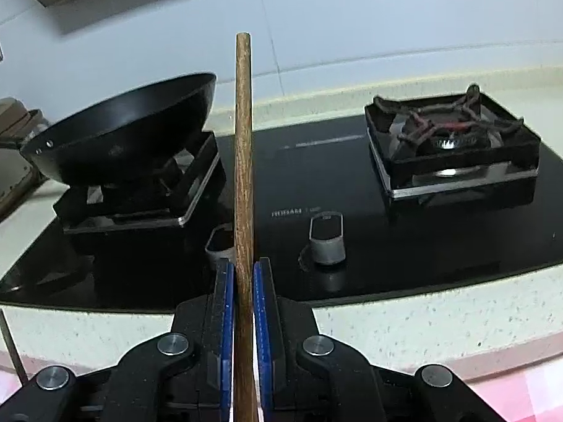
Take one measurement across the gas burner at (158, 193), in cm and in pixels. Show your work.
Physical span ~ 26.6 cm
Endpoints: (64, 233), (219, 168)
Span in pixels = sqrt((219 - 64)**2 + (233 - 168)**2) = 168 px
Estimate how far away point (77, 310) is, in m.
0.384
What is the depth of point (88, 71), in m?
0.816
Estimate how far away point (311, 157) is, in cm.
57.5
